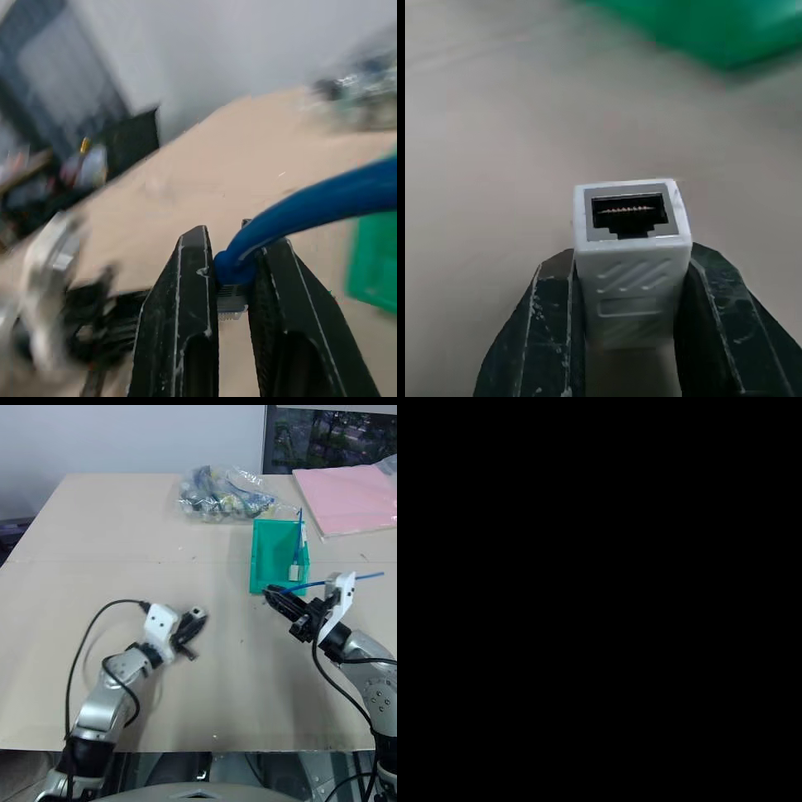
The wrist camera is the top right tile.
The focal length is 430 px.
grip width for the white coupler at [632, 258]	2 centimeters
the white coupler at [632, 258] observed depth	8 centimeters
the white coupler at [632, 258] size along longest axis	3 centimeters
